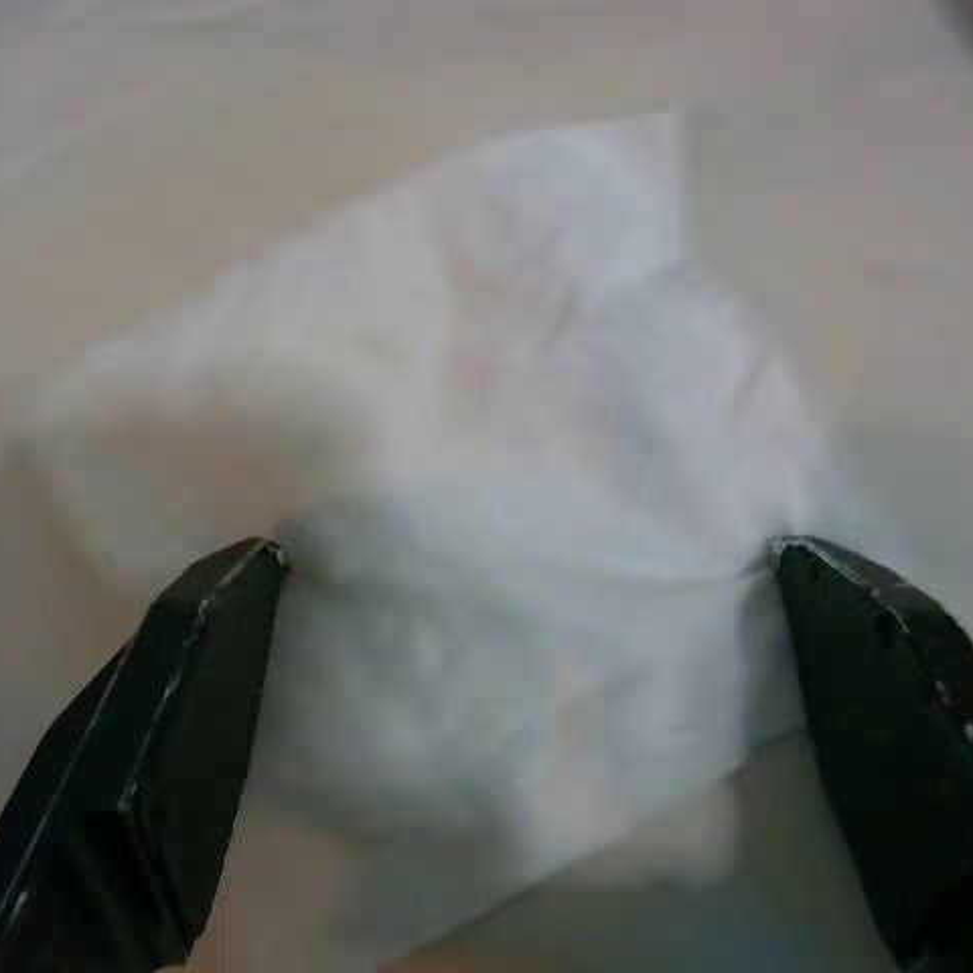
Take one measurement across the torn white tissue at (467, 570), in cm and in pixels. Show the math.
Physical span ≈ 9.1 cm
Edges: (312, 230), (594, 848)
Apparent span = √((594 − 312)² + (848 − 230)²) = 679 px
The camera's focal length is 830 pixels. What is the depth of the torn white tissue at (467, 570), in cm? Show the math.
Distance from the camera = focal length × physical span / apparent span = 830 × 9.1 / 679 = 11.1 cm
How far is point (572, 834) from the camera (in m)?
0.092
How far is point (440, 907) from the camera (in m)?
0.093
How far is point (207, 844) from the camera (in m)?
0.081
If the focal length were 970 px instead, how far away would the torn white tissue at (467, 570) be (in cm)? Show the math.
Distance from the camera = focal length × physical span / apparent span = 970 × 9.1 / 679 = 13.0 cm
